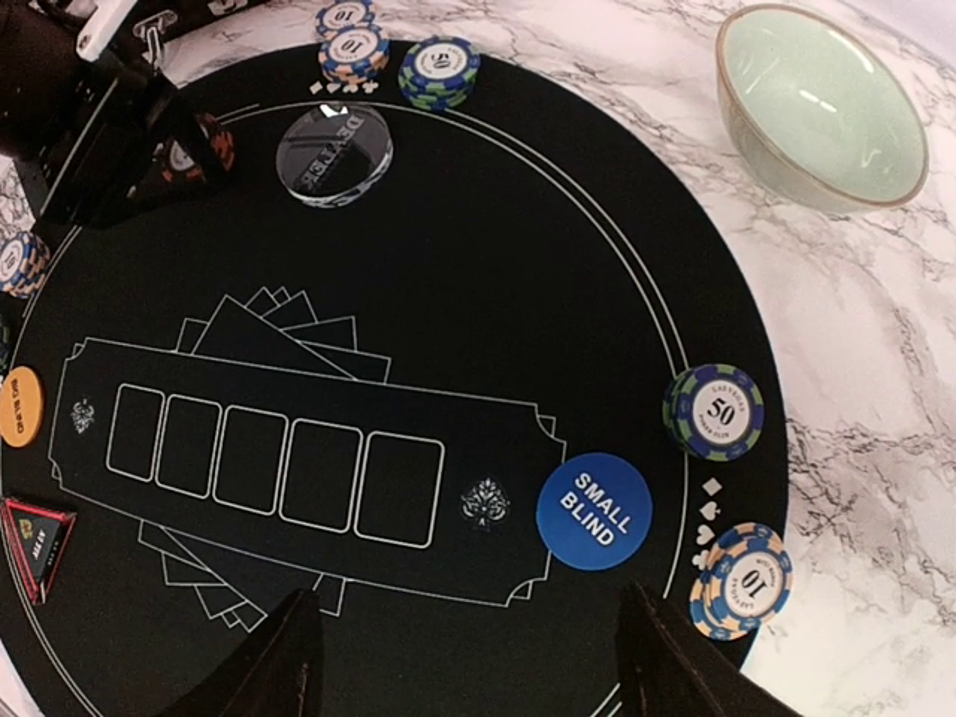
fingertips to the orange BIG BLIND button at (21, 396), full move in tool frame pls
left 0.267 metres / down 0.035 metres / forward 0.136 metres
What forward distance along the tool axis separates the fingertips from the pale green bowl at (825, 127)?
0.175 metres
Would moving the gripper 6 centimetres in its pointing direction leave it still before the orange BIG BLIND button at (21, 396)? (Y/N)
Y
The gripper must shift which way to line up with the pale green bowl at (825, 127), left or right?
right
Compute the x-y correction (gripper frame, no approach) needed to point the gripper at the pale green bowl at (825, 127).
right 0.188 metres / up 0.104 metres
